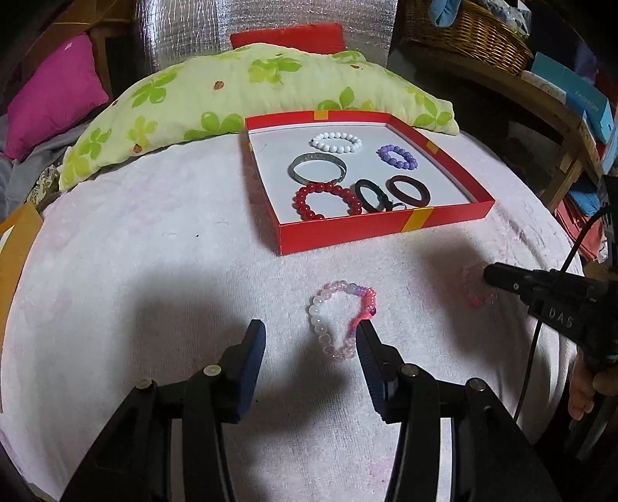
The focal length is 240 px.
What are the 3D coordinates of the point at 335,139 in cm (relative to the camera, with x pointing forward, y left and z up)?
(31.1, -4.0, 18.4)

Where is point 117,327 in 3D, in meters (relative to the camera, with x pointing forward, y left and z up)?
(0.137, 0.151, -0.049)

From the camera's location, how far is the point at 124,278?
0.163 meters

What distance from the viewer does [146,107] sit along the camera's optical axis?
262 millimetres

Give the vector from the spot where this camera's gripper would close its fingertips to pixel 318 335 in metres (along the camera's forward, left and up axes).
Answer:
(0.019, -0.006, -0.011)

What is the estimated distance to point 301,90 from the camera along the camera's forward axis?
0.320 metres

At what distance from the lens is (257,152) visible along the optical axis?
10.90 inches

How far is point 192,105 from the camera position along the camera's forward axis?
0.284 meters

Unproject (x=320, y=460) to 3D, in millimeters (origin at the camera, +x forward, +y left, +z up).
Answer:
(104, -7, -114)

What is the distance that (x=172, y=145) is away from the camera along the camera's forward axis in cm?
32.1

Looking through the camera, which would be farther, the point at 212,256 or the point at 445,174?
the point at 445,174

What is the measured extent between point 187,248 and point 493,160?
2.099ft

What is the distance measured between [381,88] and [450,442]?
515 millimetres

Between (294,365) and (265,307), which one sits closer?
(294,365)

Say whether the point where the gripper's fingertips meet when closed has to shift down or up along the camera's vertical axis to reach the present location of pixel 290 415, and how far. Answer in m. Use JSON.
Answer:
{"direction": "down", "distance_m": 0.054}

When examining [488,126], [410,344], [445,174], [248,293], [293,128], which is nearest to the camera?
[410,344]

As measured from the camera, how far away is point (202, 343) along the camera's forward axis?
14.1 centimetres

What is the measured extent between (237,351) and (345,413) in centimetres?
8.1

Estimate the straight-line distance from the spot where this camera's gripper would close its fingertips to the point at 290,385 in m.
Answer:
0.039

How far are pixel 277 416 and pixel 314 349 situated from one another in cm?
4.9

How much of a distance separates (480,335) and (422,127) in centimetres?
46.0

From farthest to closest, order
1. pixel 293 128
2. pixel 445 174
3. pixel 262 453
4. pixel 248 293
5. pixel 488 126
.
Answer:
pixel 488 126, pixel 293 128, pixel 445 174, pixel 248 293, pixel 262 453

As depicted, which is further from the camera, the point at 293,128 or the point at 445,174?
the point at 293,128

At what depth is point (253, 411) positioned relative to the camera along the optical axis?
11.9 centimetres

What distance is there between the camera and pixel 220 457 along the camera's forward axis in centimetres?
4.3

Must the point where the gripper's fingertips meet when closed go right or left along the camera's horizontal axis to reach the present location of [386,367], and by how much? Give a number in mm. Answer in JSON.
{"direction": "right", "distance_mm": 29}

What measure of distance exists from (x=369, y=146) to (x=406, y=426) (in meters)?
0.334
